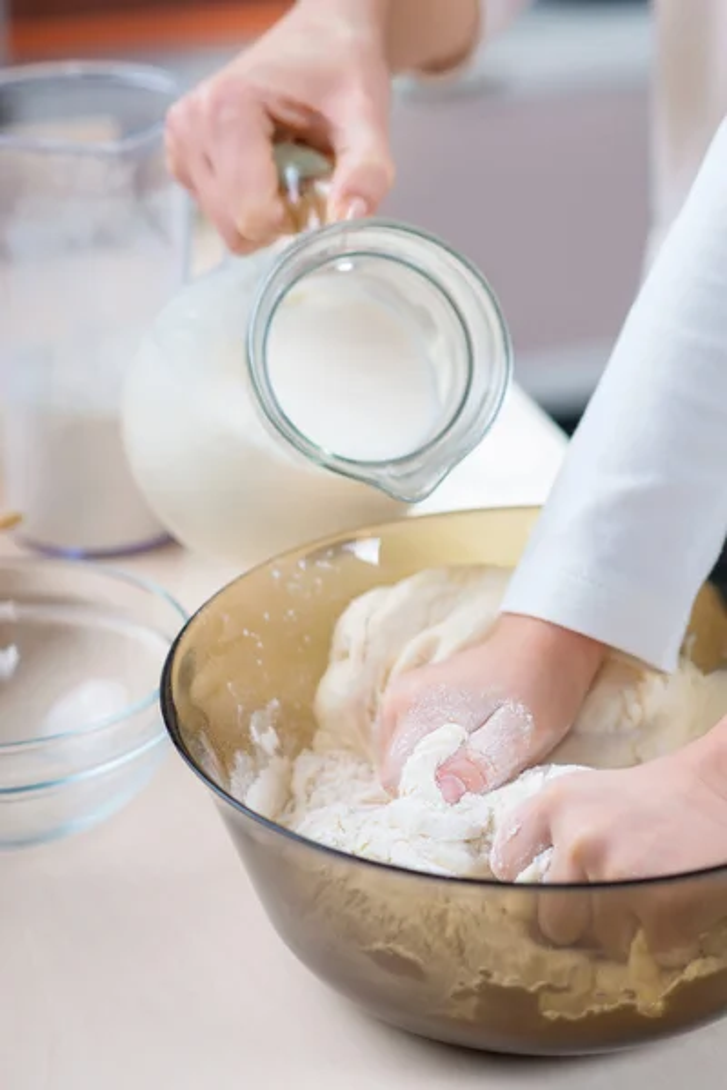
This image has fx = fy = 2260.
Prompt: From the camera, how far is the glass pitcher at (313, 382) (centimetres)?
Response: 96.3 cm

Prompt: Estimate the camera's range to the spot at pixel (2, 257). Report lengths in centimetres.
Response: 106.8 cm

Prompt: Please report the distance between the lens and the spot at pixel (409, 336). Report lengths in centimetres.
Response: 97.7 cm

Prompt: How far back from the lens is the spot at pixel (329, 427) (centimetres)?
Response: 95.4 cm

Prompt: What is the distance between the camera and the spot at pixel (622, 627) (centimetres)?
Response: 86.6 cm

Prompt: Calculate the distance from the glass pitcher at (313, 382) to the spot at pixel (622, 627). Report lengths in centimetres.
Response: 18.5 cm

